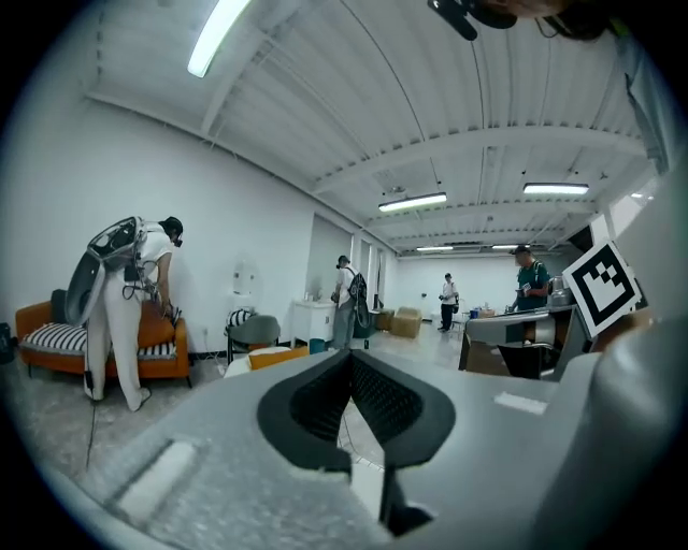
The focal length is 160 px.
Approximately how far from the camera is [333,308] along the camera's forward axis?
2798 mm

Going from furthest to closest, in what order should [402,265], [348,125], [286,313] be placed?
1. [402,265]
2. [286,313]
3. [348,125]

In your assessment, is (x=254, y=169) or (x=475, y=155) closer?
(x=475, y=155)

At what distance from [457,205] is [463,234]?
179.0 cm

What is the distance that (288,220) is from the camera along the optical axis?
2634 mm

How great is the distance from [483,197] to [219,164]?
4431mm

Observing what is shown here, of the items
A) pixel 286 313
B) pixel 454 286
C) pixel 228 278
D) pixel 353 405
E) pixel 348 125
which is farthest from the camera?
pixel 454 286

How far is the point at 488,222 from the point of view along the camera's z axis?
3.279 metres

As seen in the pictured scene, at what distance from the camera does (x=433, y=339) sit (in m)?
3.540

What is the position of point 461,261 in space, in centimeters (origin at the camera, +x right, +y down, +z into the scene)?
(415.1, -40.4, 513.4)

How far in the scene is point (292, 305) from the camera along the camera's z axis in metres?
2.691

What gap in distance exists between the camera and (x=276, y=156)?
2.089m

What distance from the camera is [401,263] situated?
6228 mm

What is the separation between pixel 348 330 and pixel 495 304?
5380 millimetres

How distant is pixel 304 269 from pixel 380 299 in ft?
10.863

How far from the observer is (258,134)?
164.0 cm

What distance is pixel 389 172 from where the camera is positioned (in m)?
2.334

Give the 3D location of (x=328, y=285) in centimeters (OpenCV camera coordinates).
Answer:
(-38.4, 26.8, 346.3)

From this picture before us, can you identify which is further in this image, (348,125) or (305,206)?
(305,206)

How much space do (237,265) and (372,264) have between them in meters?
4.007

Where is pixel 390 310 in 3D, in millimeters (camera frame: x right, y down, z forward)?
(1248, 1077, 4411)

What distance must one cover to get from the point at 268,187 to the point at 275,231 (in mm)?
738

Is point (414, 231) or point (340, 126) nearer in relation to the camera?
point (340, 126)
